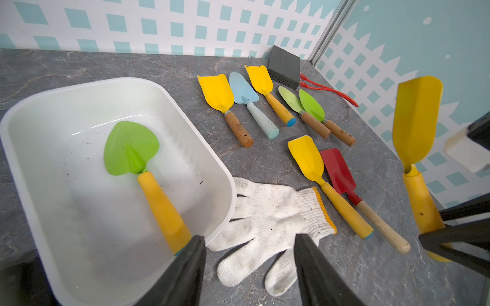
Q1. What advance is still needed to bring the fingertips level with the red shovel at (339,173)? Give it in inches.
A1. 9.7 inches

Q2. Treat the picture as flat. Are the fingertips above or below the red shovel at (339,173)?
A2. below

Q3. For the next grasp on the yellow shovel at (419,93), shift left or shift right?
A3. right

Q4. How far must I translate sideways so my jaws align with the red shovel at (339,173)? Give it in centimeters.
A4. right: 20.0 centimeters

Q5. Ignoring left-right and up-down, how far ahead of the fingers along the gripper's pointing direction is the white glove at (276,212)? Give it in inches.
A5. 5.4 inches

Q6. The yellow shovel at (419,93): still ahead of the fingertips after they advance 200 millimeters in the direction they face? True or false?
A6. false

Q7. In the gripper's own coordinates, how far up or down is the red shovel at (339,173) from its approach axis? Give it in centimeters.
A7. down: 12.6 centimeters

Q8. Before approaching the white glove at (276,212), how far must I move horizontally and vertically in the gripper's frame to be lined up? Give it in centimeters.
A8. right: 4.6 centimeters and down: 12.0 centimeters

